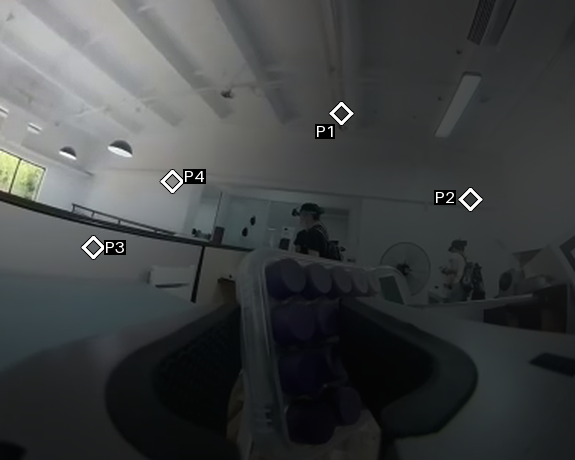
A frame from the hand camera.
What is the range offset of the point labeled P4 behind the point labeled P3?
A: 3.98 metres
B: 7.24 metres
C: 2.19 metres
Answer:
A: 3.98 metres
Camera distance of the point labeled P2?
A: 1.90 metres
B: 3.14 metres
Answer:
B: 3.14 metres
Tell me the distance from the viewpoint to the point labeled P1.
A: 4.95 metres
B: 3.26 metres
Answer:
B: 3.26 metres
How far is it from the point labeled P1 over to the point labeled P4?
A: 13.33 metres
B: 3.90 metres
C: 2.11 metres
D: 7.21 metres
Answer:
B: 3.90 metres
